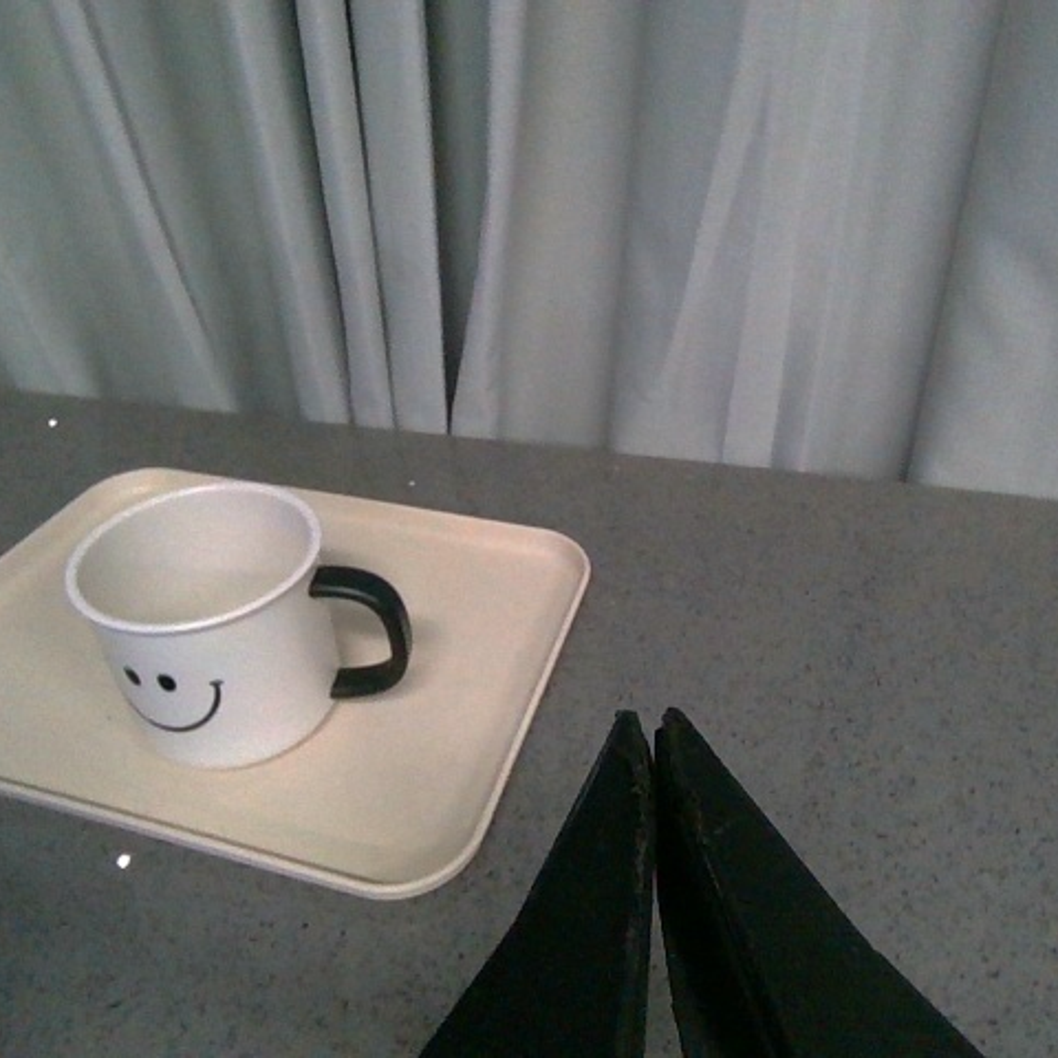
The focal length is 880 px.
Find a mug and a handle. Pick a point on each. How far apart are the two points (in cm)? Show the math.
Mug: at (199, 585), depth ≈ 37.7 cm
Handle: at (338, 583), depth ≈ 34.3 cm
Offset across the image ≈ 7.0 cm
Depth offset = 37.7 - 34.3 = 3.4 cm
Straight-line distance = sqrt(offset across the image^2 + depth offset^2) = sqrt(7.0^2 + 3.4^2) = 7.8 cm
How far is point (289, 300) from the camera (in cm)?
55.3
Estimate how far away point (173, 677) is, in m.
0.32
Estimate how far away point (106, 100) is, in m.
0.49
